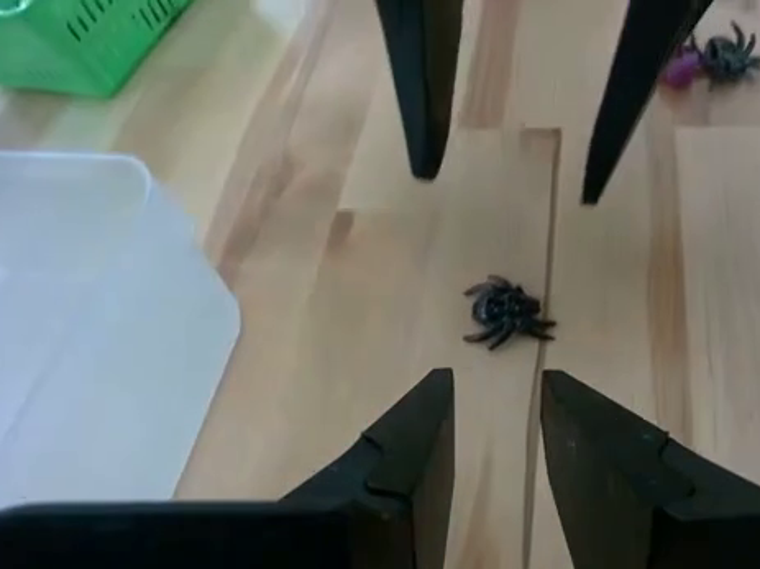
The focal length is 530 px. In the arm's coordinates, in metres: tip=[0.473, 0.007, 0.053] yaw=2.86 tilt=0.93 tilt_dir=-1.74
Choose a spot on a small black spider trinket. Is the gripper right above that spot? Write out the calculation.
Small black spider trinket: at (504, 312)
Spot straight below the gripper: (515, 466)
Offset right in the image ≈ 0.000 m
Offset up in the image ≈ 0.050 m
Image right, in the arm's axes = (cos(yaw), sin(yaw)) = (cos(2.86), sin(2.86)) = (-0.961, 0.278)
Image up, in the arm's axes = (-sin(yaw), cos(yaw)) = (-0.278, -0.961)
Move = offset right × image right + offset up × image up = 0.000 × (-0.961, 0.278) + 0.050 × (-0.278, -0.961) = (-0.014, -0.048) m
New position = tip + move = (0.473, 0.007) + (-0.014, -0.048) = (0.459, -0.041) m
Length of the move = √((-0.014)² + (-0.048)²) = 0.050 m
Lined up (within 0.02 m)? 0.050 ≥ 0.02, so no
